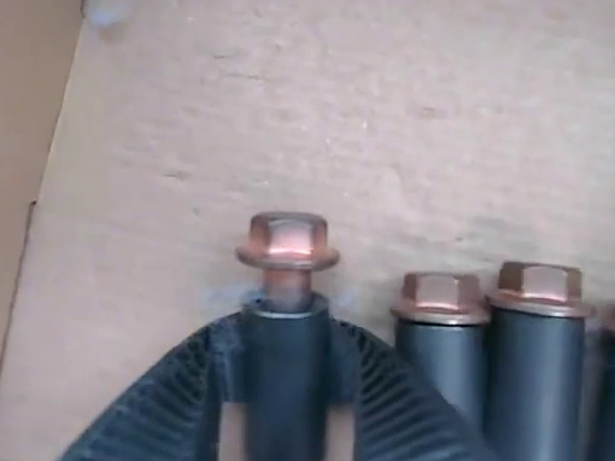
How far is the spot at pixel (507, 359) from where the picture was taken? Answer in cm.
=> 11.0 centimeters
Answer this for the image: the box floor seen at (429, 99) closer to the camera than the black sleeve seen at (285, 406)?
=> No
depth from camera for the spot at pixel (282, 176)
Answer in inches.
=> 5.5 inches
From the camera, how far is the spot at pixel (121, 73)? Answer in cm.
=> 14.9 centimeters
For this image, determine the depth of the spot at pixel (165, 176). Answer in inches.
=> 5.7 inches
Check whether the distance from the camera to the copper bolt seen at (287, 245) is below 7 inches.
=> Yes
